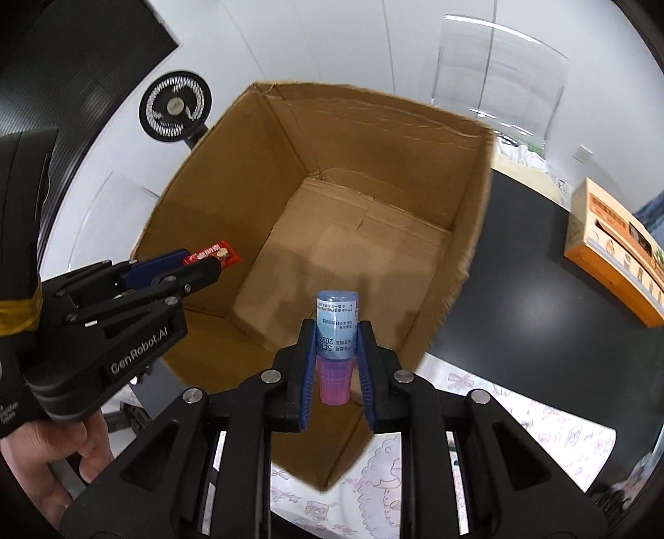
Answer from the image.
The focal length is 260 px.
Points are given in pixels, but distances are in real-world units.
- Next, the distance between the spot at pixel (332, 416) and the spot at pixel (220, 318).
- 24 cm
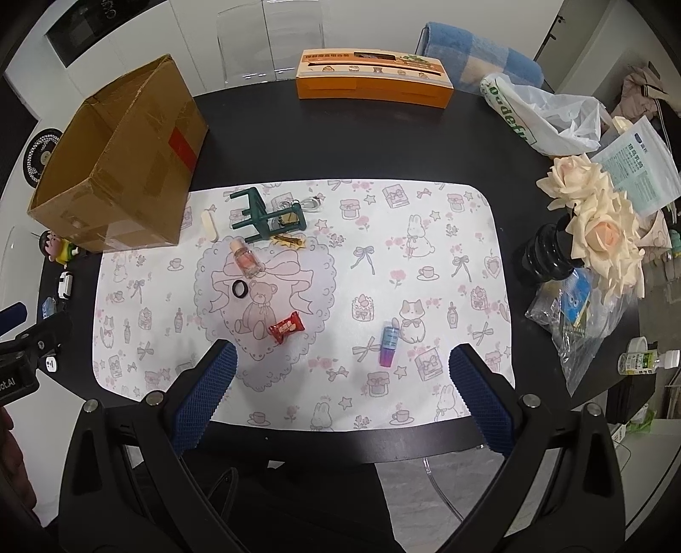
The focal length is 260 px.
- Next, the distance between the spot at pixel (405, 348) and the spot at pixel (419, 243).
- 16 cm
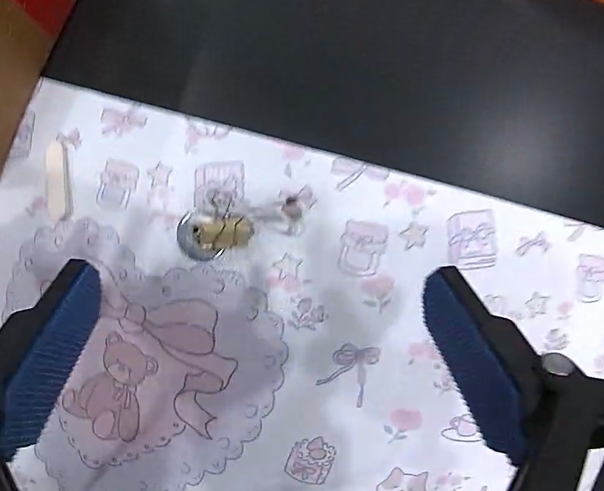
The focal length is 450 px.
- Next, the distance between the spot at pixel (386, 155) and the spot at pixel (10, 194).
- 31 cm
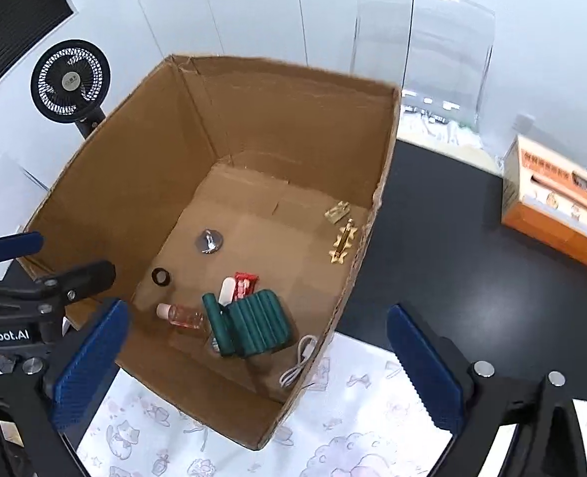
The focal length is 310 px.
- Next, the distance between the spot at pixel (351, 78) and the spot at pixel (198, 44).
- 138 cm
